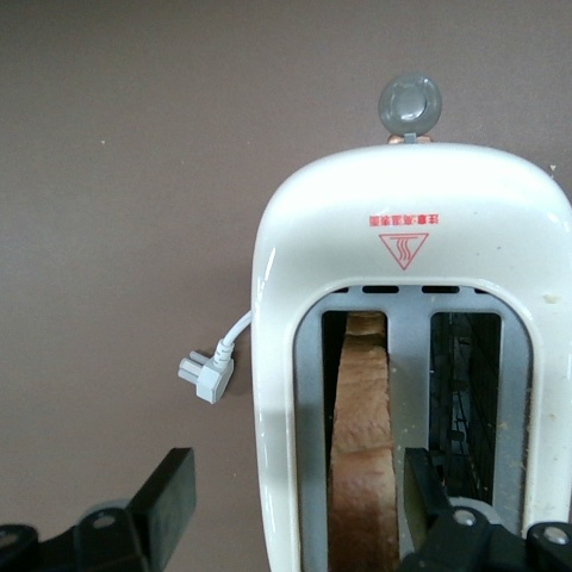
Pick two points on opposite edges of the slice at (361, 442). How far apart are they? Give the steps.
True span ≈ 1.8 cm
Opposite edges: (331, 443), (392, 441)
Span in the image = √((392 - 331)² + (443 - 441)²) = 61 px
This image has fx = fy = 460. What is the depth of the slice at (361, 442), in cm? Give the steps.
Depth = focal length · true span / span in the image = 460 · 1.8 / 61 = 13.6 cm
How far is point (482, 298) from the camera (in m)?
0.167
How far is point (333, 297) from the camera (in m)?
0.176
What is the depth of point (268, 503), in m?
0.193
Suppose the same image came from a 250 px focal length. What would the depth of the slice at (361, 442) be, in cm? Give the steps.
Depth = focal length · true span / span in the image = 250 · 1.8 / 61 = 7.4 cm
